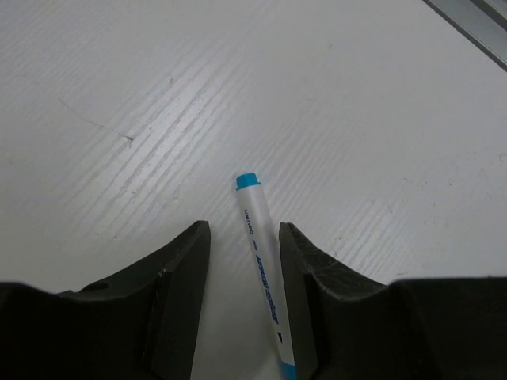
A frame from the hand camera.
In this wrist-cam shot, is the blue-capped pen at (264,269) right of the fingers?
yes

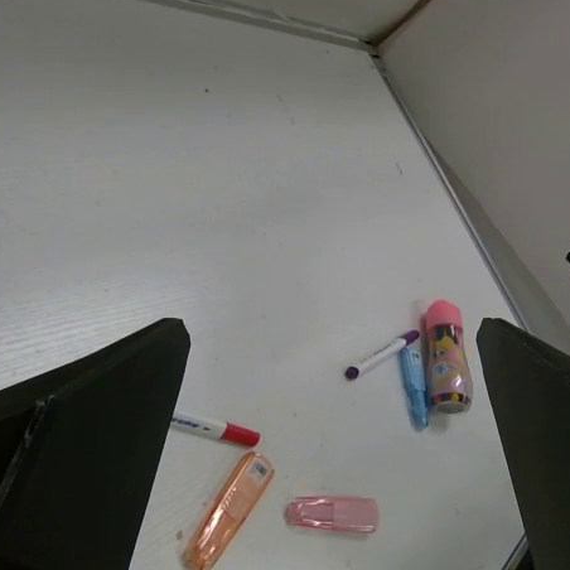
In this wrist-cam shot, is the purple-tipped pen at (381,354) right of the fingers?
yes

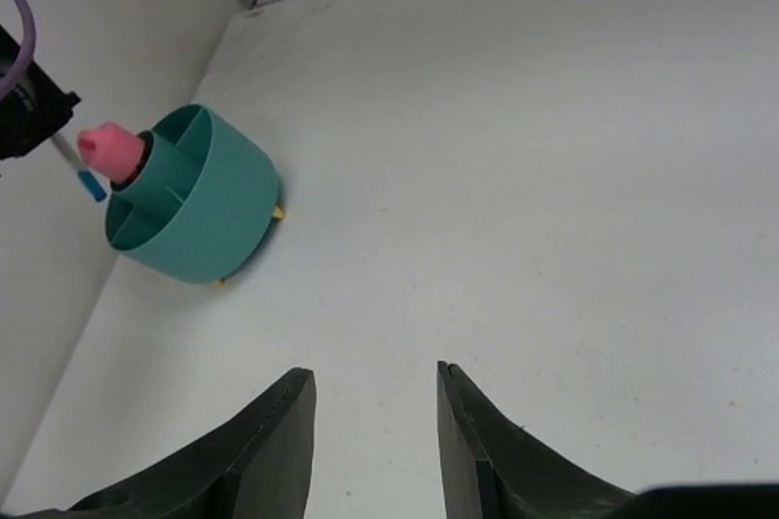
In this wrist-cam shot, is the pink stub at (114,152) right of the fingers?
no

